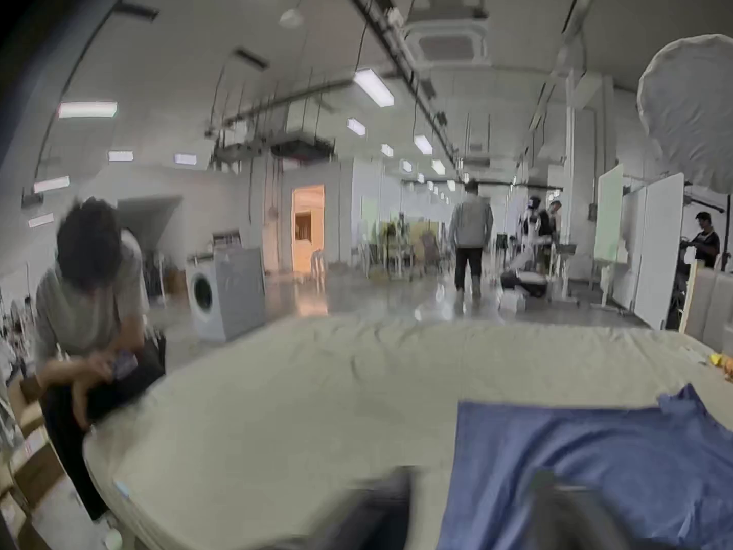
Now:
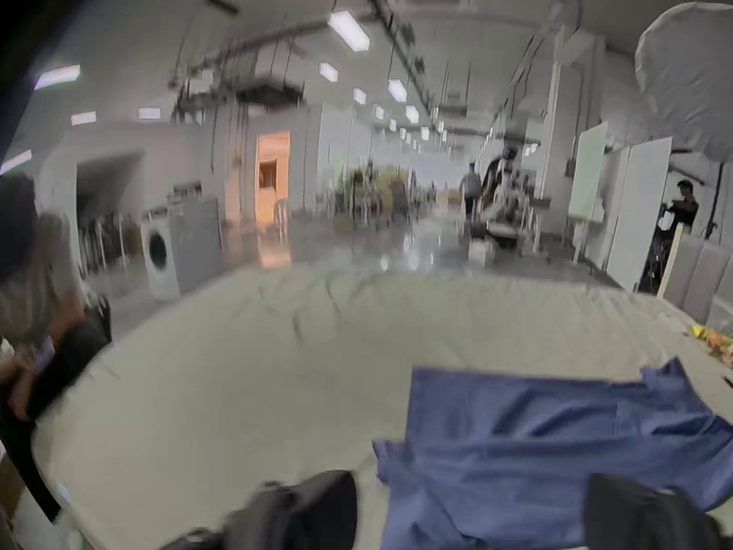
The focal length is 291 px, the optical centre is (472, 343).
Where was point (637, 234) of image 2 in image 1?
[660, 272]
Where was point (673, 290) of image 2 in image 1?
[693, 323]
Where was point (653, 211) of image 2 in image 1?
[673, 248]
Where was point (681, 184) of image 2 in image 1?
[699, 216]
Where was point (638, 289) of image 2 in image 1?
[664, 325]
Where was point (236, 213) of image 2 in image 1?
[274, 263]
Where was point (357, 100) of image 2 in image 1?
[385, 154]
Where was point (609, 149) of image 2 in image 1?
[627, 190]
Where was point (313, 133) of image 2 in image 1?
[345, 186]
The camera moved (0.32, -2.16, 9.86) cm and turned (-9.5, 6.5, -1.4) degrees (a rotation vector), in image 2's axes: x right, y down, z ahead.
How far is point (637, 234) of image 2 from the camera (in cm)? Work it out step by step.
In image 1: (660, 272)
Lens distortion: too large to triangulate
Depth ≈ 267.1 cm
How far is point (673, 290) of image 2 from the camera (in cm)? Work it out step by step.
In image 1: (693, 323)
Lens distortion: too large to triangulate
Depth ≈ 113.2 cm
